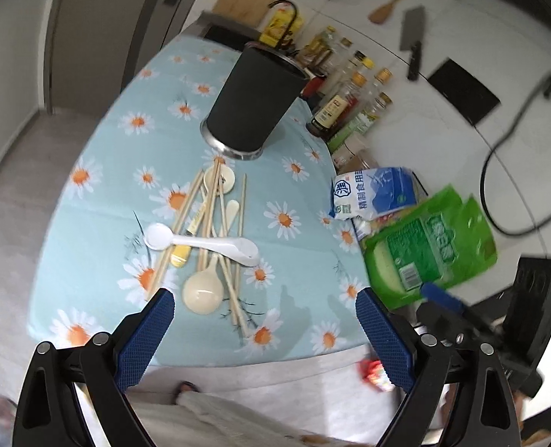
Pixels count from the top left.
1. What's nearer the camera in this picture, the spot at pixel (438, 280) or the spot at pixel (144, 228)?
The spot at pixel (144, 228).
2. distance from the spot at pixel (149, 102) to the spot at pixel (144, 228)? (in metres)
About 0.253 meters.
3. I'd like the distance from the camera to the spot at pixel (327, 261). (in metres)
About 0.358 meters.
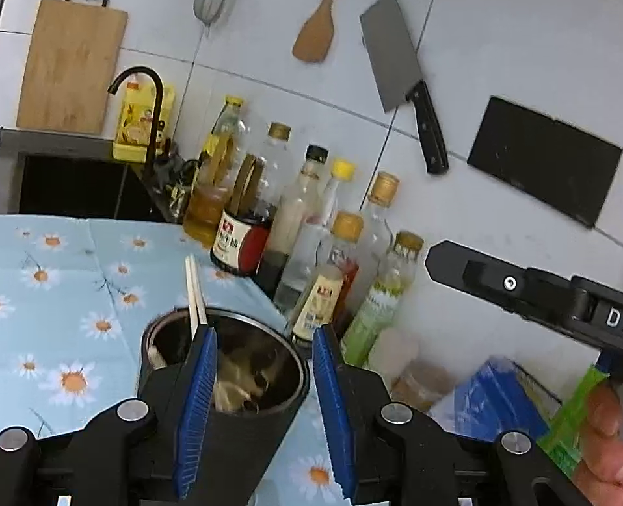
4. What's nearer the camera in this picture, the spot at pixel (364, 113) or the spot at pixel (125, 471)?
The spot at pixel (125, 471).
5. distance from the spot at pixel (471, 400) to the spot at pixel (591, 107)? (in metres)
About 0.334 meters.
6. I'd like the distance from the camera to the spot at pixel (471, 400). (in metres)
About 0.387 meters.
